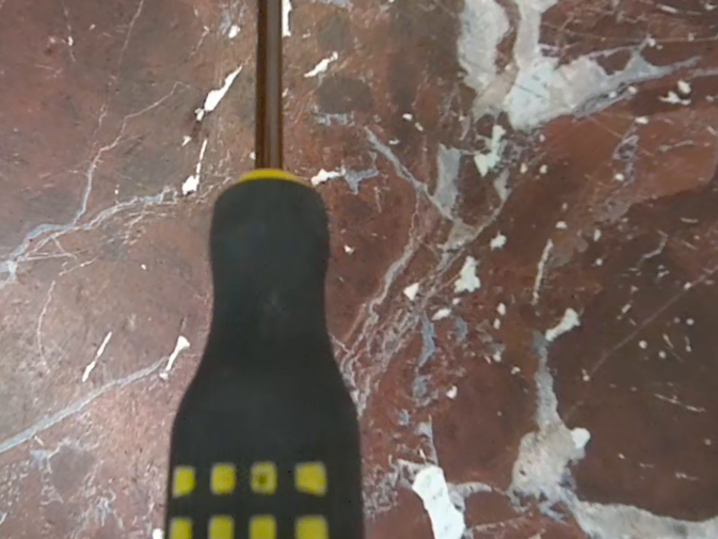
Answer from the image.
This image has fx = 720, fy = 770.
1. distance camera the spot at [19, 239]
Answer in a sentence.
It's about 7.4 in away.
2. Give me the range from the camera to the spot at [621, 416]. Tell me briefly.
About 8.4 in from the camera.
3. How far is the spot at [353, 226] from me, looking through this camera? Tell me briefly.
About 7.8 in.
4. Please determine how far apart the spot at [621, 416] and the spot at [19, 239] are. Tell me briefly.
Approximately 6.7 in.
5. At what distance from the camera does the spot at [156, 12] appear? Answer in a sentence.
Its depth is about 7.2 in.
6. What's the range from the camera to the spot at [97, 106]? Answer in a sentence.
The camera is 7.3 in from the spot at [97, 106].
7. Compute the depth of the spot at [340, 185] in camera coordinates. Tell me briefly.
Depth: 7.7 in.
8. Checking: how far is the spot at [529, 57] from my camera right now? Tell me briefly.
Estimated at 7.7 in.
